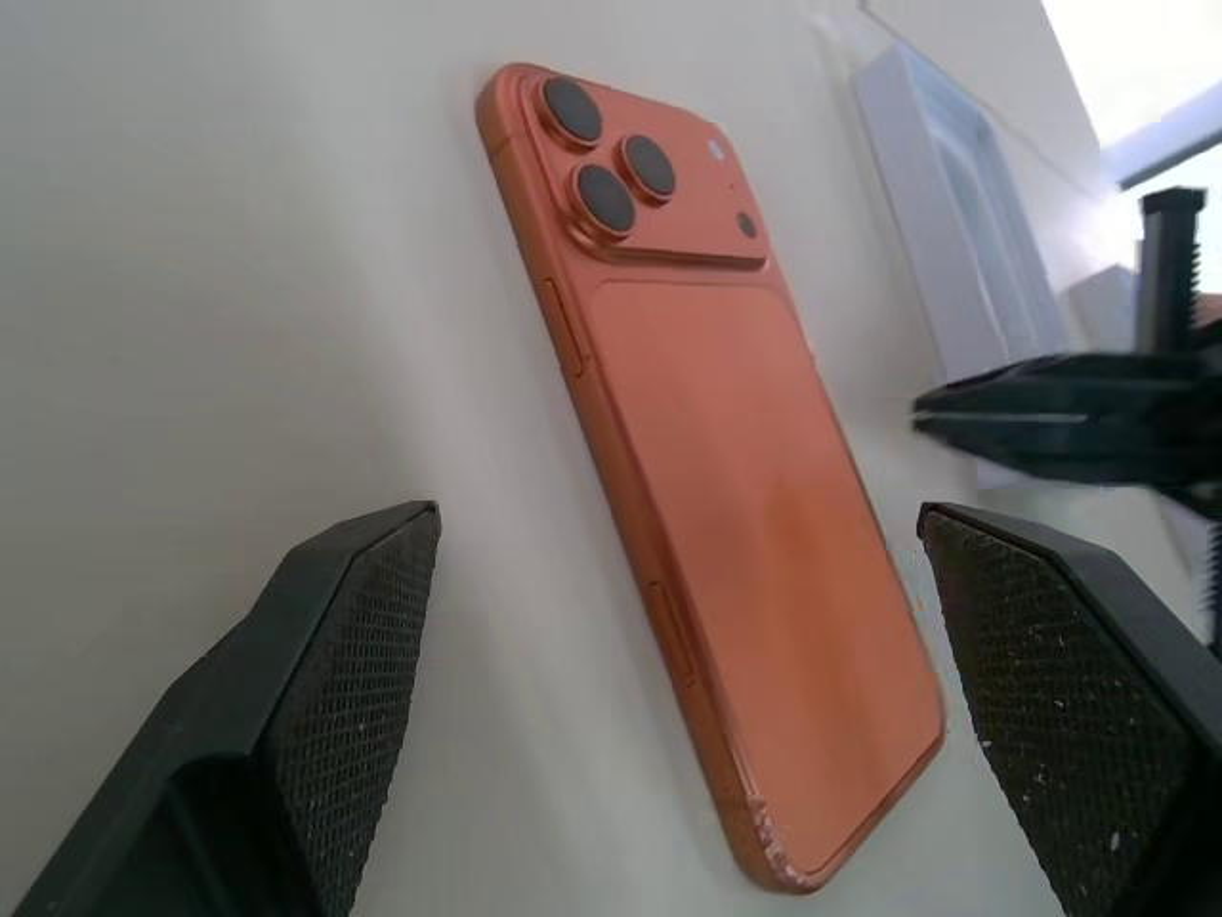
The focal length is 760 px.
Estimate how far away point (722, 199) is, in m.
0.172
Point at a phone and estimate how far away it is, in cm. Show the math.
Location: (804, 679)
Edges: (592, 82), (861, 840)
Size in pixels = sqrt((861 - 592)^2 + (840 - 82)^2) = 804 px
Actual size: about 15.4 cm
Depth = focal length * actual size / size in pixels = 760 * 15.4 / 804 = 14.6 cm
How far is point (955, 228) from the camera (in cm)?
27.1
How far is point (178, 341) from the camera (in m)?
0.089
